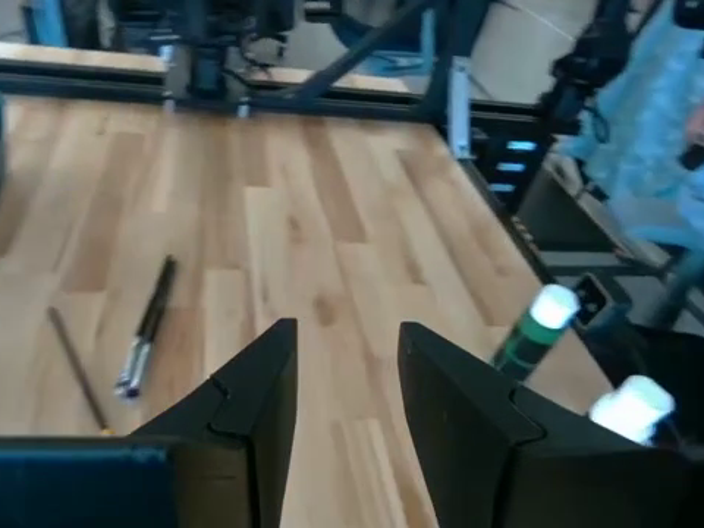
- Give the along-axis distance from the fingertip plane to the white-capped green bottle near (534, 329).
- Approximately 230 millimeters.
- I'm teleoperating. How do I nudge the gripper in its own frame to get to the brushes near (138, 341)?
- Move the gripper 149 millimeters left, 131 millimeters down and 242 millimeters forward.
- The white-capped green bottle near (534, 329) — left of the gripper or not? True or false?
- False.
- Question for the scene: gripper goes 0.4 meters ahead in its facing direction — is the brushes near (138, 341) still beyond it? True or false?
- False.
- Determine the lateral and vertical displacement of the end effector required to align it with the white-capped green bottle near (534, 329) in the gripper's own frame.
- You'd move 162 millimeters right and 113 millimeters down.
